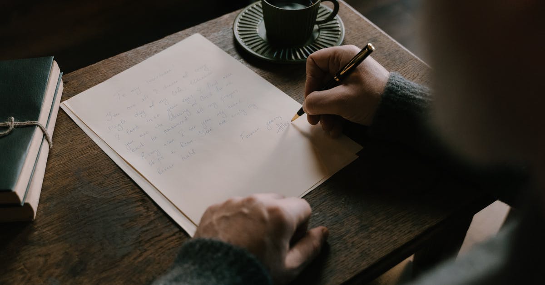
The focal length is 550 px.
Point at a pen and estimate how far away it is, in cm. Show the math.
Position in the image: (343, 72)
Opposite edges: (291, 121), (372, 45)
Size in the image = sqrt((372 - 291)^2 + (121 - 45)^2) = 111 px
True size: about 12.5 cm
Distance from the camera = focal length * true size / size in the image = 550 * 12.5 / 111 = 61.9 cm
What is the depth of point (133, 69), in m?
0.712
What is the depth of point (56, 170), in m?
0.605
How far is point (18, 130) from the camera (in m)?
0.585
